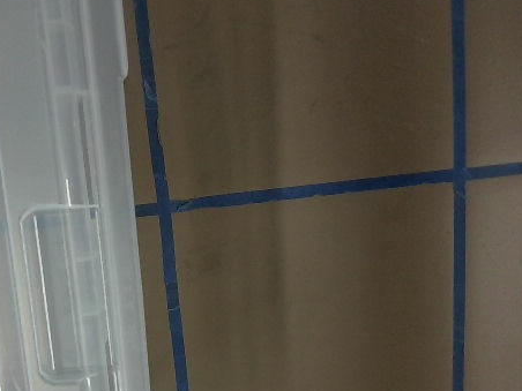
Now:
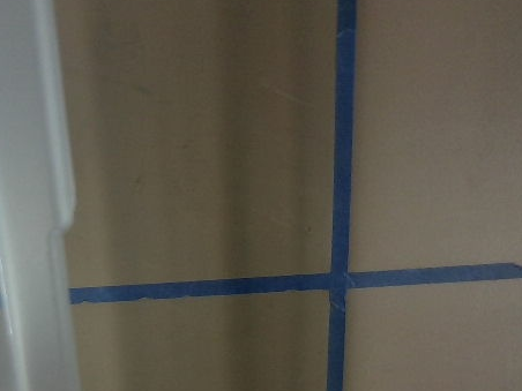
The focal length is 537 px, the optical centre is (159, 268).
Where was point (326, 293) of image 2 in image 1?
[451, 185]
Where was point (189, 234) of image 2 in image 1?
[350, 143]
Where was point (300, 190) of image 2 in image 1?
[429, 106]
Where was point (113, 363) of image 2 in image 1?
[292, 249]
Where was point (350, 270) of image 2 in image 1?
[467, 166]
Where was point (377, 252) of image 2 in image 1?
[486, 150]
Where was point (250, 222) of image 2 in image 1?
[393, 131]
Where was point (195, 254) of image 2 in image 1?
[354, 158]
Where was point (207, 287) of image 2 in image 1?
[362, 184]
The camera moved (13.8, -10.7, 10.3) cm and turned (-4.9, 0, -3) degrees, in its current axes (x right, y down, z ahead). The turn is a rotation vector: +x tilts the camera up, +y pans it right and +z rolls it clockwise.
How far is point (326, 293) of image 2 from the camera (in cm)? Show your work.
In image 1: (451, 185)
Lens distortion: small
Without the rotation = (451, 185) rotated by (4.9, 0, 3) degrees = (461, 153)
Shift in y = 153 − 293 = -140 px
Pixels from centre = 153 − 268 = -115 px
Depth = (focal length × move down − pixels from centre × move ahead) ÷ shift = (537 × (-10.7) − (-115) × 10.3) ÷ (-140) = (-5745.9 − (-1184.5)) ÷ (-140) = -4561.4 ÷ (-140) = 32.6 cm
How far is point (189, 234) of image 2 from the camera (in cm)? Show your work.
In image 1: (350, 143)
Lens distortion: small
Without the rotation = (350, 143) rotated by (4.9, 0, 3) degrees = (362, 104)
Shift in x = 362 − 189 = 173 px
Pixels from centre = 362 − 159 = 203 px
Depth = (focal length × move right − pixels from centre × move ahead) ÷ shift = (537 × 13.8 − 203 × 10.3) ÷ 173 = (7410.6 − 2090.9) ÷ 173 = 5319.7 ÷ 173 = 30.7 cm
